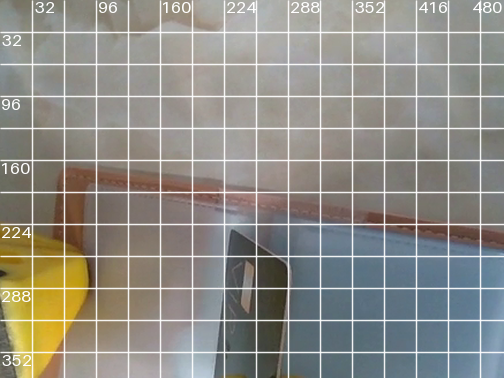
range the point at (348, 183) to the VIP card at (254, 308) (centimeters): 4.6
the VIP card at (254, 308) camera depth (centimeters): 10.0
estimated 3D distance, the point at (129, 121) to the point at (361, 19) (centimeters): 7.6
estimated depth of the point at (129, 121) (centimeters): 14.8
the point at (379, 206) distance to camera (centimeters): 12.3
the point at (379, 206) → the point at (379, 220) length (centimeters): 0.4
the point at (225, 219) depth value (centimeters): 13.5
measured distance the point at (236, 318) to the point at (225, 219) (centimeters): 3.3
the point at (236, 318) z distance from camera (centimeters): 11.2
